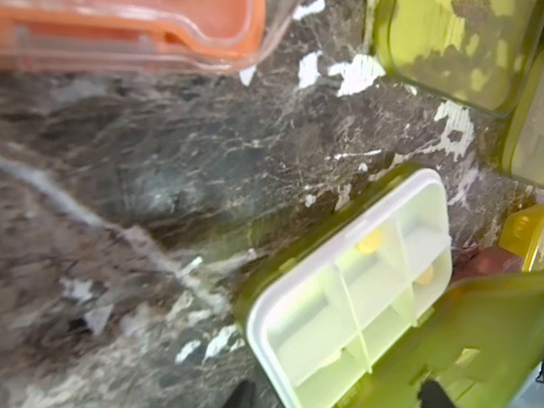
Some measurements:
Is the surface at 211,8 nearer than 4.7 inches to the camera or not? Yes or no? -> Yes
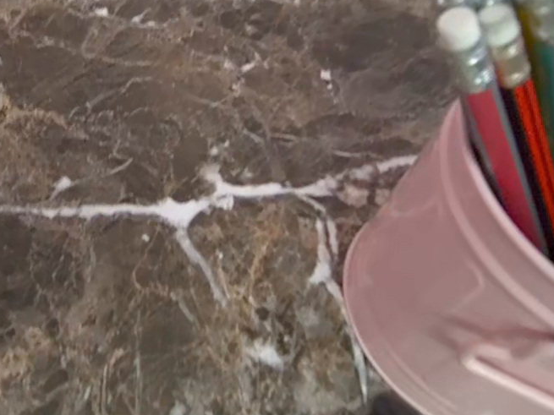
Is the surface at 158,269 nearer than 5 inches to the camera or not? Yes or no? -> No
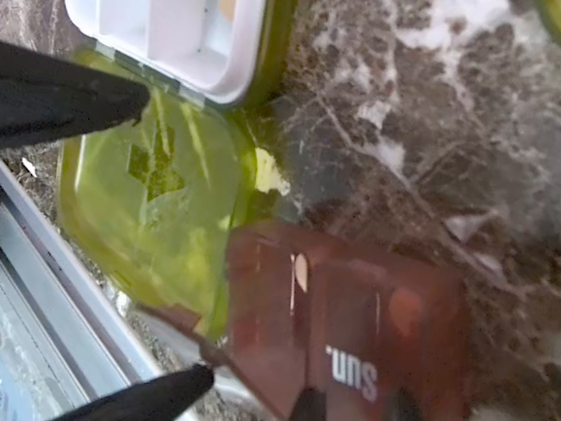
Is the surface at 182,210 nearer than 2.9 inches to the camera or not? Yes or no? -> No
